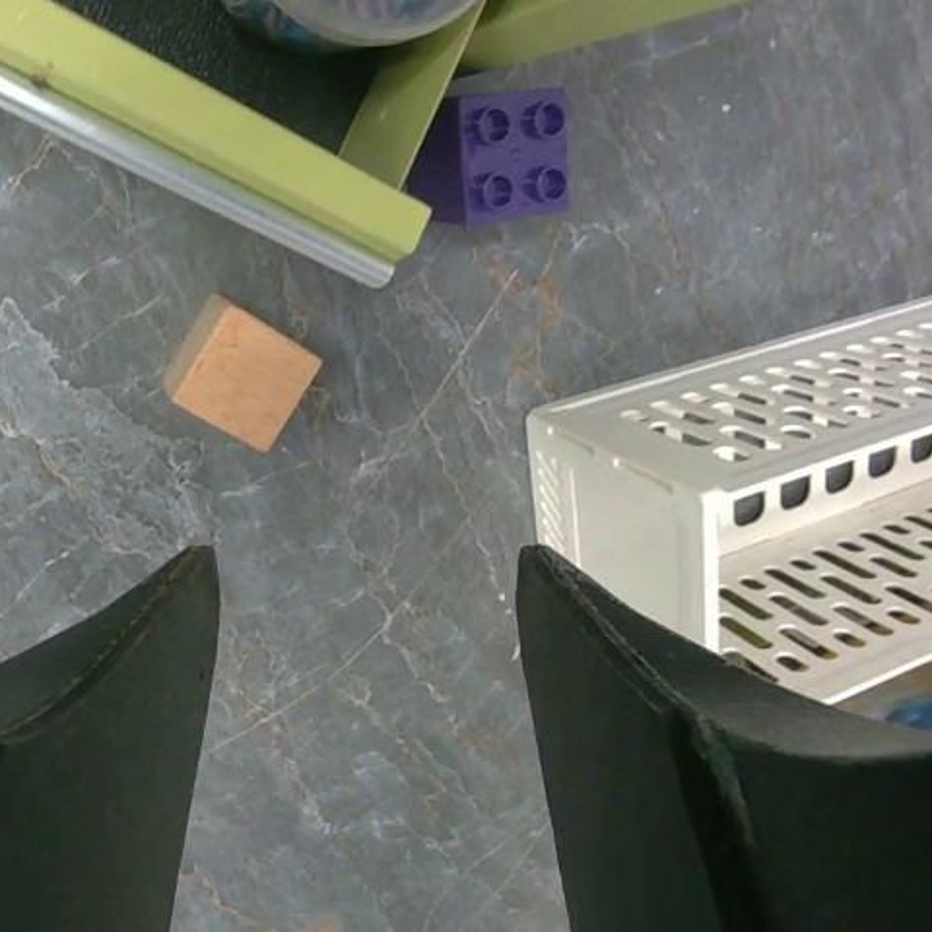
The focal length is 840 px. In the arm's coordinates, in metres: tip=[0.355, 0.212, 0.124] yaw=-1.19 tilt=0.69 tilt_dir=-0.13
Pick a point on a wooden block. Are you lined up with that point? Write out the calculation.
Wooden block: pixel (239, 373)
Where the gripper would land if lowered vertically: (252, 443)
Offset right in the picture: about -0.003 m
Offset up in the picture: about 0.019 m
Picture right, in the arm's axes = (cos(yaw), sin(yaw)) = (cos(-1.19), sin(-1.19)) = (0.372, -0.928)
Picture up, in the arm's axes = (-sin(yaw), cos(yaw)) = (0.928, 0.372)
Move = offset right * picture right + offset up * picture up = -0.003 * (0.372, -0.928) + 0.019 * (0.928, 0.372) = (0.017, 0.010) m
Target = tip + move = (0.355, 0.212) + (0.017, 0.010) = (0.372, 0.222) m
Length of the move = sqrt(0.017^2 + 0.010^2) = 0.01972 m
Lined up (within 0.02 m)? 0.01972 < 0.02, so yes
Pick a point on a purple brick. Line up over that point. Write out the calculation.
Purple brick: pixel (492, 166)
Where the gripper would land if lowered vertically: (252, 443)
Offset right in the picture: about 0.064 m
Offset up in the picture: about 0.071 m
Picture right, in the arm's axes = (cos(yaw), sin(yaw)) = (cos(-1.19), sin(-1.19)) = (0.372, -0.928)
Picture up, in the arm's axes = (-sin(yaw), cos(yaw)) = (0.928, 0.372)
Move = offset right * picture right + offset up * picture up = 0.064 * (0.372, -0.928) + 0.071 * (0.928, 0.372) = (0.090, -0.033) m
Target = tip + move = (0.355, 0.212) + (0.090, -0.033) = (0.445, 0.179) m
Length of the move = sqrt(0.090^2 + (-0.033)^2) = 0.096 m
Lined up before moving (within 0.02 m)? 0.096 >= 0.02, so no
